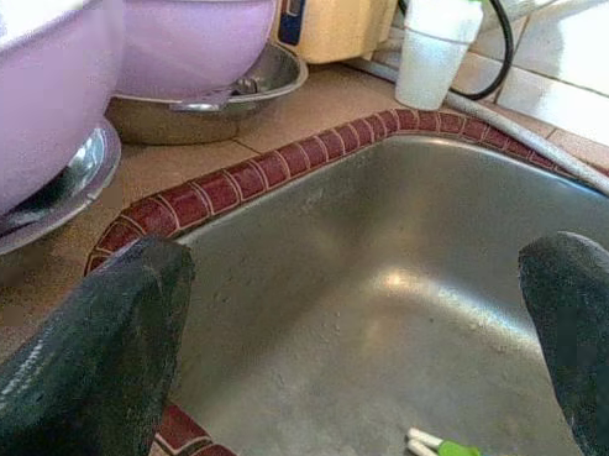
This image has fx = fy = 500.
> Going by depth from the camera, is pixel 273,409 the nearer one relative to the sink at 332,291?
yes
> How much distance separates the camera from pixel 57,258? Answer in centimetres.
It's roughly 16.4 cm from the lens.
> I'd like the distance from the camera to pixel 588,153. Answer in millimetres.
I'd estimate 366 mm.
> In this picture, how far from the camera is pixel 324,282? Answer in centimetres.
Its depth is about 36.0 cm.
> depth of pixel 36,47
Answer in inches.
Its depth is about 4.0 in.
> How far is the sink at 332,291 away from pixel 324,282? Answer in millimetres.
About 15 mm, straight-line.
